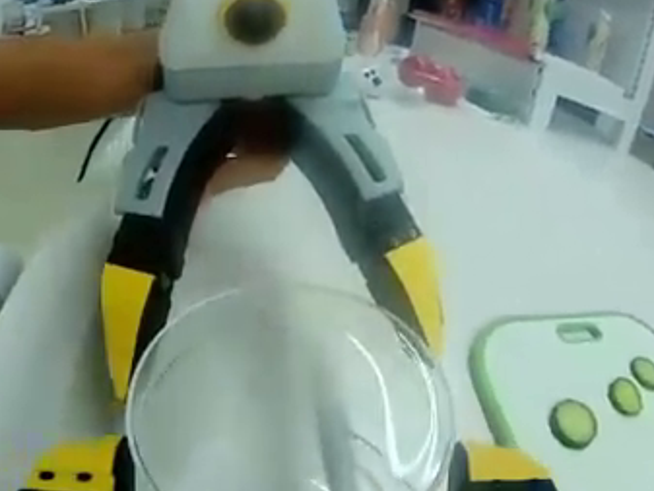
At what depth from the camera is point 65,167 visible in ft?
6.452

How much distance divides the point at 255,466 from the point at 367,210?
0.352 ft

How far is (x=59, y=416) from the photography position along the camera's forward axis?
0.481ft

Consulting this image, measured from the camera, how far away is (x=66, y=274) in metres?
0.221

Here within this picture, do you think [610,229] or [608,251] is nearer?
[608,251]

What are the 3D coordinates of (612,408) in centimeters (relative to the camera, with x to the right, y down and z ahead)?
(17.8, 9.9, 19.3)

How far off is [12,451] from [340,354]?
155 mm

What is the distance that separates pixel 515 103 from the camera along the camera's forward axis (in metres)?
0.798

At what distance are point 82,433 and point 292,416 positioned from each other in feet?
0.313

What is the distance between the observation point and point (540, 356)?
0.737 ft

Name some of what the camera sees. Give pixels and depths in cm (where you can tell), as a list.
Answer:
- clear round petri dish lid (295, 402)
- white table (587, 247): 36.7 cm
- pale green cutting board (538, 363): 21.9 cm

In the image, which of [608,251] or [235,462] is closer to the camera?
[235,462]

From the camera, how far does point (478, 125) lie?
2.184 feet

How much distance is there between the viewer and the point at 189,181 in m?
0.161

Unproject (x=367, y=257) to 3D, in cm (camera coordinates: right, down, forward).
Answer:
(1.6, 0.4, 15.9)

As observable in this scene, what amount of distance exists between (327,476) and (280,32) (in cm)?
16.8

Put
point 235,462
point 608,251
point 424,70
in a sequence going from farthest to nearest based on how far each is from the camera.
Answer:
point 424,70 → point 608,251 → point 235,462

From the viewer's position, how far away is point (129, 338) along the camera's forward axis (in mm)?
125
